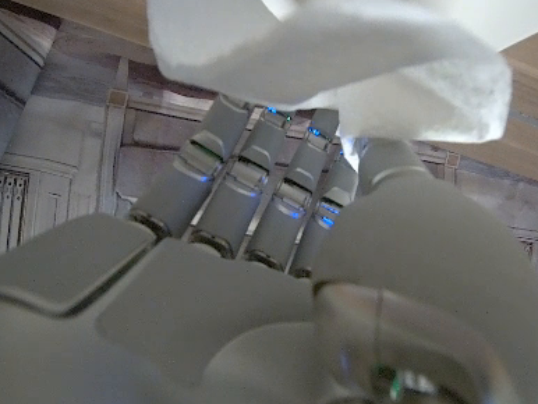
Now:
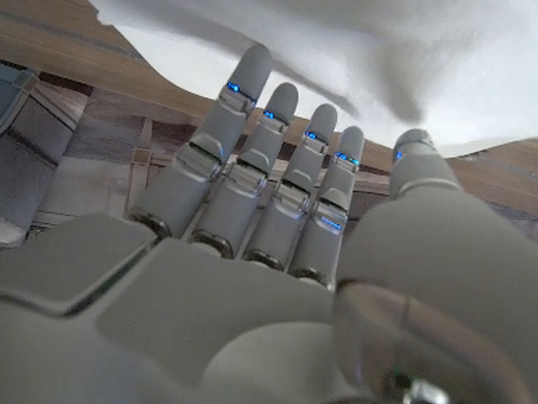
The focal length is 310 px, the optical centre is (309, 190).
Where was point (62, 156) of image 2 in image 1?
[29, 94]
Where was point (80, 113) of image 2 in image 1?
[47, 47]
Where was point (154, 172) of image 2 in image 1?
[131, 116]
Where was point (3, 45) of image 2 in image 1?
out of view
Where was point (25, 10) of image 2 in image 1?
out of view
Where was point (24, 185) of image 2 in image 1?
out of view
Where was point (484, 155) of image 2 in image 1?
hidden
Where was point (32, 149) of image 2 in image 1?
out of view
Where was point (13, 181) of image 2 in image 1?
out of view
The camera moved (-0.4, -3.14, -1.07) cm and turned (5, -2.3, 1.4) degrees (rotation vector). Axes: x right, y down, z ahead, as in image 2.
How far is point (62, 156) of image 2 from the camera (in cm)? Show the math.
Match in image 1: (29, 94)
Lens distortion: small, but non-square pixels can throw off triangulation
Estimated depth ≈ 52.0 cm
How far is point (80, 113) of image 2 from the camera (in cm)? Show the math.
Match in image 1: (47, 47)
Lens distortion: small, but non-square pixels can throw off triangulation
Estimated depth ≈ 52.3 cm
